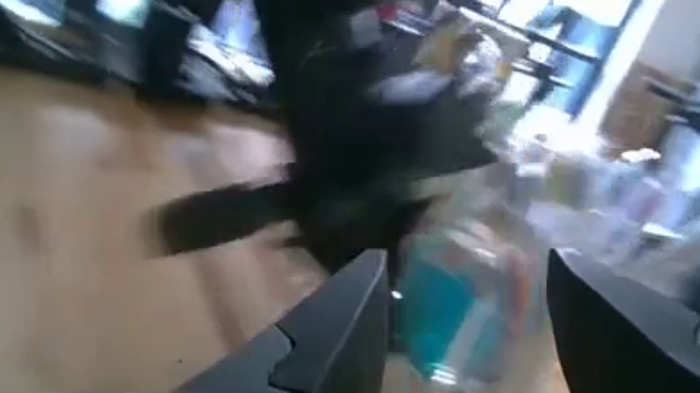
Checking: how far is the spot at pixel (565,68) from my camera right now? Approx. 463.1 cm
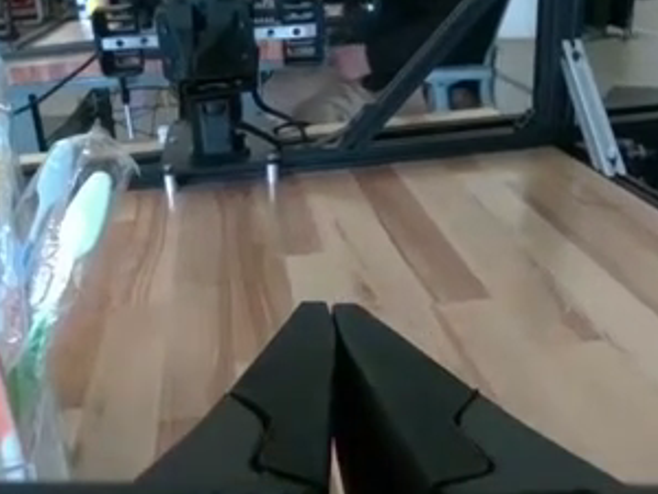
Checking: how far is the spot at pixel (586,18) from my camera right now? Approx. 72.9 cm
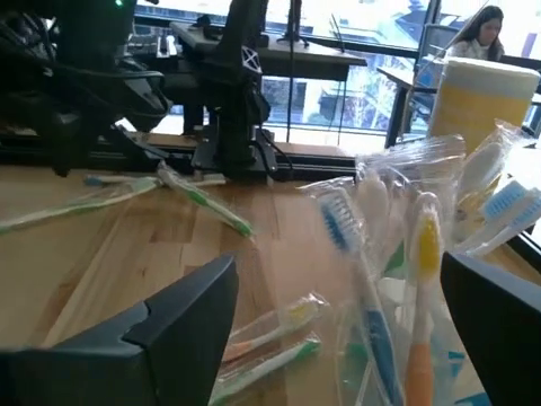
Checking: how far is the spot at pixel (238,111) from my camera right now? Approx. 52.7 cm
